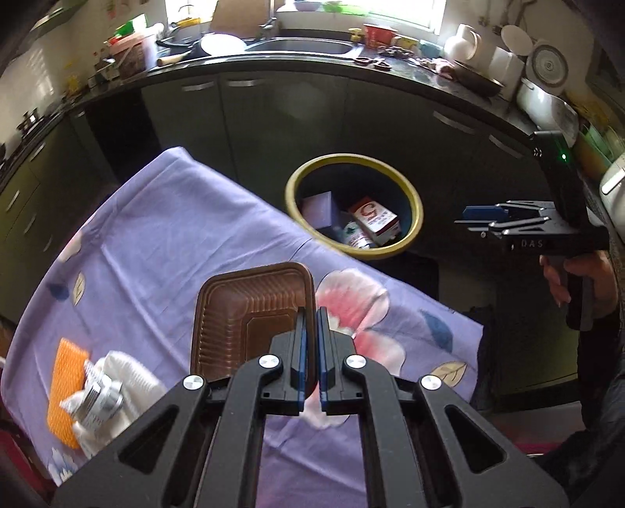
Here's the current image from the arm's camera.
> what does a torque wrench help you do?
it lets you tighten a bolt or nut to a specific torque so it isn't too loose or too tight.
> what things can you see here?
a brown plastic tray, a bin with boxes, a floral cloth, an orange sponge, a white cloth, kitchen cabinets and gripper jaws
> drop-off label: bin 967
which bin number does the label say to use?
bin 967
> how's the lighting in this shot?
the window at the top is very bright while the cabinets below look pretty dim.
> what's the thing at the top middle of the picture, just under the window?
it's a kitchen sink set into the dark countertop.
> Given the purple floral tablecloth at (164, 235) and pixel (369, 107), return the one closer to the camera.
The purple floral tablecloth at (164, 235)
